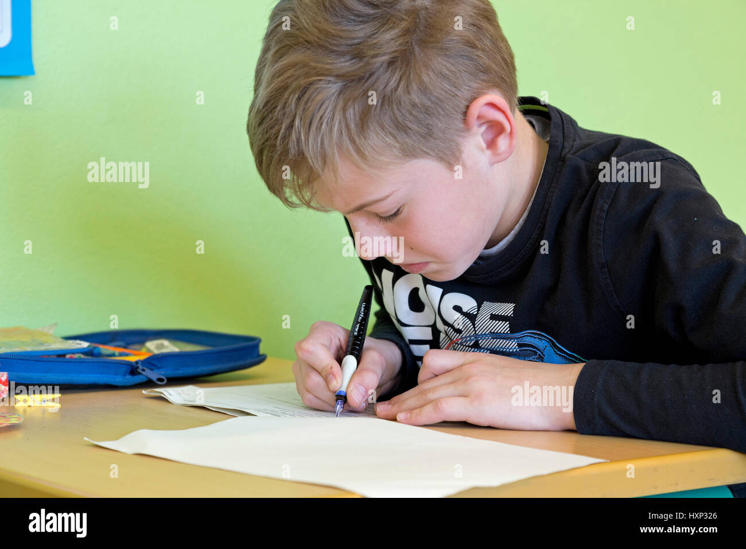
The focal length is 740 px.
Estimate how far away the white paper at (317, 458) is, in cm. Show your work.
Endpoints: (92, 442), (600, 461)
Actual span ≈ 38.9 cm
Apparent span = √((600 − 92)² + (461 − 442)²) = 508 px
Depth = focal length × actual span / apparent span = 740 × 38.9 / 508 = 56.7 cm
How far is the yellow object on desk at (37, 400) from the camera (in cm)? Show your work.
Endpoints: (14, 400), (59, 400)
Actual span ≈ 5.2 cm
Apparent span = 59 − 14 = 45 px
Depth = focal length × actual span / apparent span = 740 × 5.2 / 45 = 85.5 cm
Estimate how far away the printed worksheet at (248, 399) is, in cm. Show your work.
Endpoints: (144, 391), (330, 415)
Actual span ≈ 22.3 cm
Apparent span = √((330 − 144)² + (415 − 391)²) = 188 px
Depth = focal length × actual span / apparent span = 740 × 22.3 / 188 = 87.8 cm
